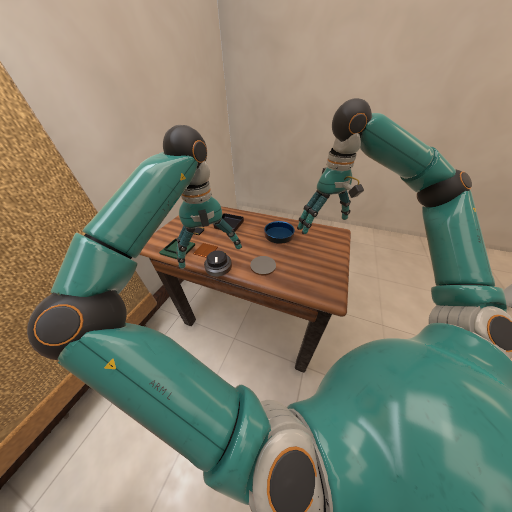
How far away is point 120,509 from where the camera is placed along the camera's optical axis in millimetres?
826

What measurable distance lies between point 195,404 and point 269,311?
1.349 metres

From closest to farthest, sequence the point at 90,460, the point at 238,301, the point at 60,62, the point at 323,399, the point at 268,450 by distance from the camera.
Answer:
1. the point at 268,450
2. the point at 323,399
3. the point at 60,62
4. the point at 90,460
5. the point at 238,301

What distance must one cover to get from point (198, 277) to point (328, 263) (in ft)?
1.918

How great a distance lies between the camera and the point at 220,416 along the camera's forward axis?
9.06 inches

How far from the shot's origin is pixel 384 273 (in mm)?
1813

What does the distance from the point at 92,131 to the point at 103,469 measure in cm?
163.8

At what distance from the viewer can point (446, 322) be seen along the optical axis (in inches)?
15.72

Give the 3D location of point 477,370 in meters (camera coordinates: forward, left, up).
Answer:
(0.284, -0.333, -0.172)

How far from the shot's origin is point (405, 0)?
1.308 metres

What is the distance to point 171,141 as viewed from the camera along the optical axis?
29.6cm

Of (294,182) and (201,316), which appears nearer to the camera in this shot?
(201,316)

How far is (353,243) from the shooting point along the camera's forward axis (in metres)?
2.159

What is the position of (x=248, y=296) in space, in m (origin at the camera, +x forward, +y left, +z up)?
(0.812, 0.032, -0.174)

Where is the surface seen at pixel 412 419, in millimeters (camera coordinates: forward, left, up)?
(238, -196, -205)

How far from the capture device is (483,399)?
241 millimetres

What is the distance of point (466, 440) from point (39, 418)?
1.419m

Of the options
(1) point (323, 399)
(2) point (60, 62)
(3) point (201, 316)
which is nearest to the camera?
(1) point (323, 399)

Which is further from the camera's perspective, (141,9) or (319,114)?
(319,114)

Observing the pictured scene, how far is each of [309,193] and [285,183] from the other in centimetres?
33.1

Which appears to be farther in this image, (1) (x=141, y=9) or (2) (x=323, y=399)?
(1) (x=141, y=9)

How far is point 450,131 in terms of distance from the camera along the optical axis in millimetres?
1615

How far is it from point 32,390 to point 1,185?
813 mm
